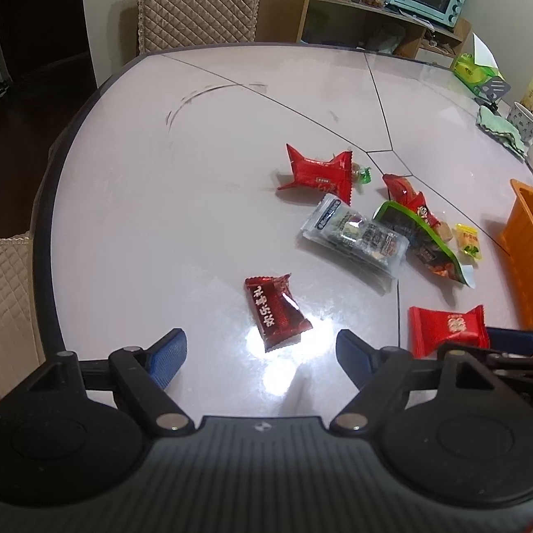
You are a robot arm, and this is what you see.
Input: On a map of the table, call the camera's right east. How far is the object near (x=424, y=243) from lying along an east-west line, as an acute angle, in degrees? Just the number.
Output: 40
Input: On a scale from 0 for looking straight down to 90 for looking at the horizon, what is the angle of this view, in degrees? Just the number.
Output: 30
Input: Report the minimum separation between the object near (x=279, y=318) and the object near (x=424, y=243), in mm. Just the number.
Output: 94
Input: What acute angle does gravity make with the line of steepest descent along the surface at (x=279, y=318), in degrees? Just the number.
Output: 74
